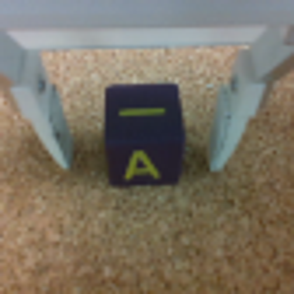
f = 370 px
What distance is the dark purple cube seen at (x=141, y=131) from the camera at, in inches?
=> 6.3 inches.
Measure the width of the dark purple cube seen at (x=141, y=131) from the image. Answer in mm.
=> 34 millimetres.
